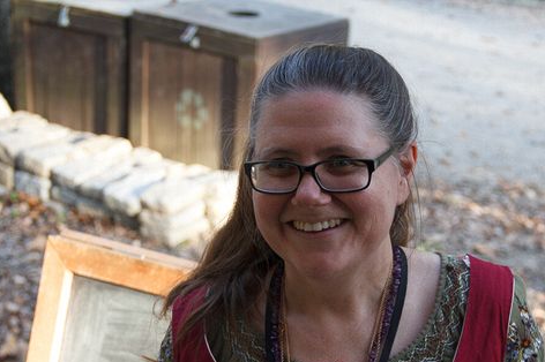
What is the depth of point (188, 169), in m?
5.906
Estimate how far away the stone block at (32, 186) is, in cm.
582.8
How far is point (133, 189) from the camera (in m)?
5.480
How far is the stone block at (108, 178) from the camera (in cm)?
562.5
